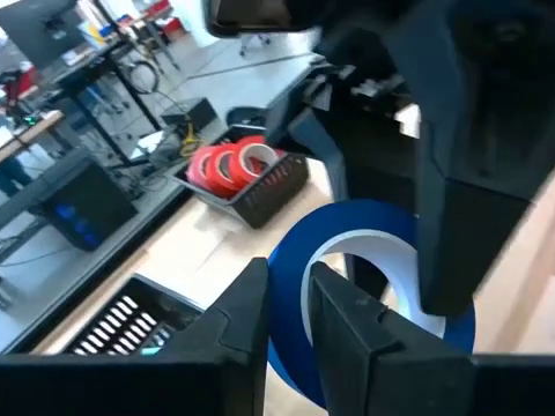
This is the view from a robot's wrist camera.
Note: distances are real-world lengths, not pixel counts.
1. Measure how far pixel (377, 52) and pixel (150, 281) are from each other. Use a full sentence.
The direct distance between pixel (377, 52) and pixel (150, 281) works out to 248 millimetres.
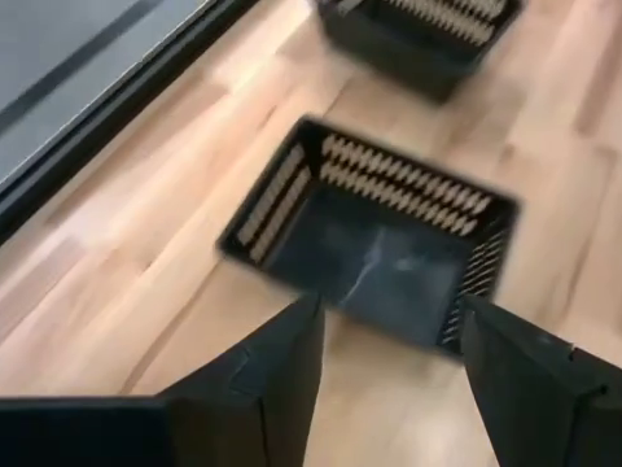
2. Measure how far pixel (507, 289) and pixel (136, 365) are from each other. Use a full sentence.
The direct distance between pixel (507, 289) and pixel (136, 365) works out to 248 millimetres.
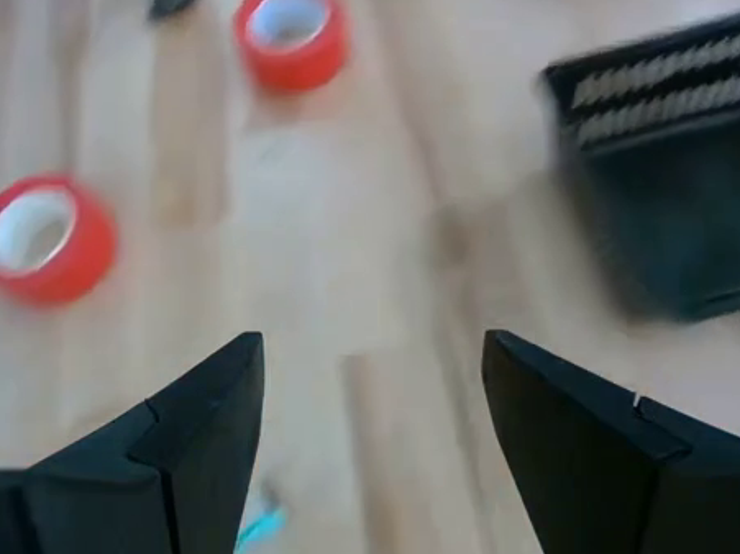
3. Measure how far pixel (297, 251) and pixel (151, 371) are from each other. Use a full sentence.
The direct distance between pixel (297, 251) and pixel (151, 371) works out to 86 millimetres.
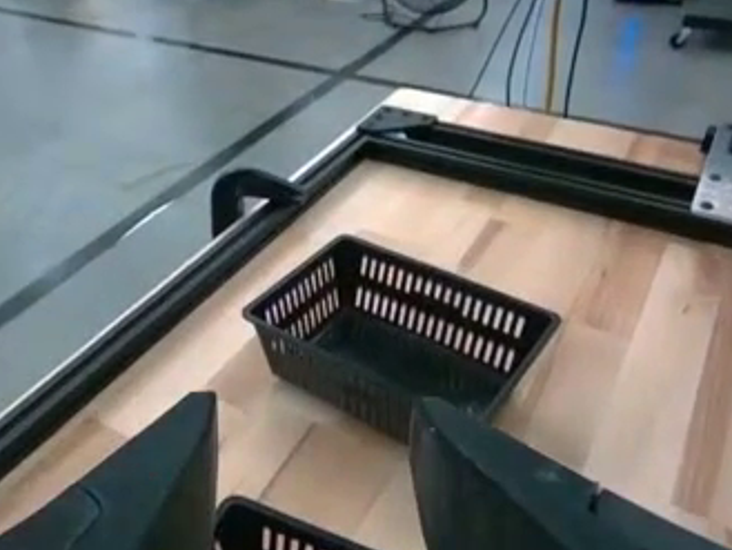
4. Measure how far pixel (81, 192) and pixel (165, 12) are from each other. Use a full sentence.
The direct distance between pixel (81, 192) and pixel (165, 12) works out to 2043 millimetres.
